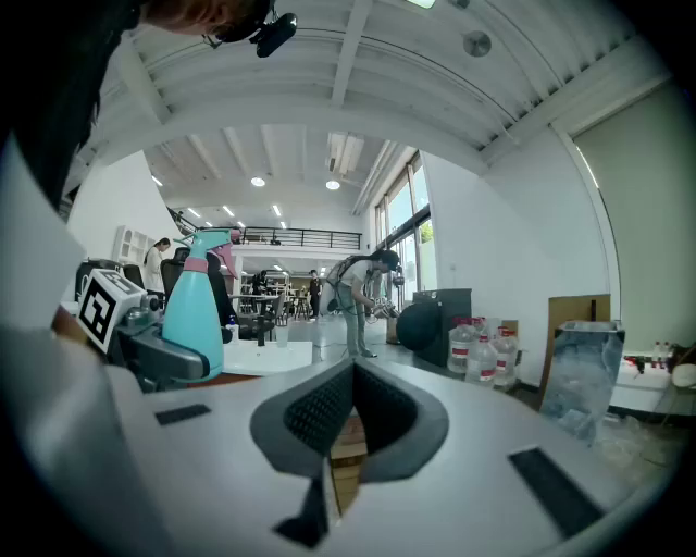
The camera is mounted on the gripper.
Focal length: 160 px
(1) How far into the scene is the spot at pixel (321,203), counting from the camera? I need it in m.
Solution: ~6.609 m
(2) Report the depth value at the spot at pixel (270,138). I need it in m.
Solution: ~3.974 m
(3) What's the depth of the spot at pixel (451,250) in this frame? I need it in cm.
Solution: ~229.2 cm
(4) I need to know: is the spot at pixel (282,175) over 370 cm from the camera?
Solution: yep
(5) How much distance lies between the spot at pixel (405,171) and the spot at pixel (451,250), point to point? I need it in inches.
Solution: ~121.2 in
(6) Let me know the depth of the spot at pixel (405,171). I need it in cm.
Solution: ~400.7 cm
